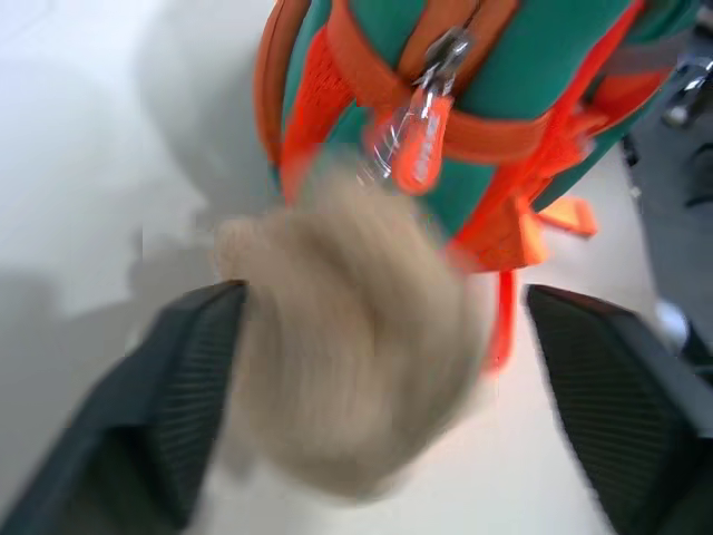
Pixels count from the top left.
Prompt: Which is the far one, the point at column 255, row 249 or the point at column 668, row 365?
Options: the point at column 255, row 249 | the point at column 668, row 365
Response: the point at column 255, row 249

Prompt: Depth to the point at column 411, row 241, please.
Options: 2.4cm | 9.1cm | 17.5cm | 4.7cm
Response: 9.1cm

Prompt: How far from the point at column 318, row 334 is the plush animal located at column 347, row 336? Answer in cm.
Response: 0.7cm

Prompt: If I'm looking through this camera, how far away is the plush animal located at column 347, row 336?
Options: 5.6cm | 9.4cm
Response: 9.4cm

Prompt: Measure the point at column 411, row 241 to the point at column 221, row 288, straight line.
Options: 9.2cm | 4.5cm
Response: 4.5cm

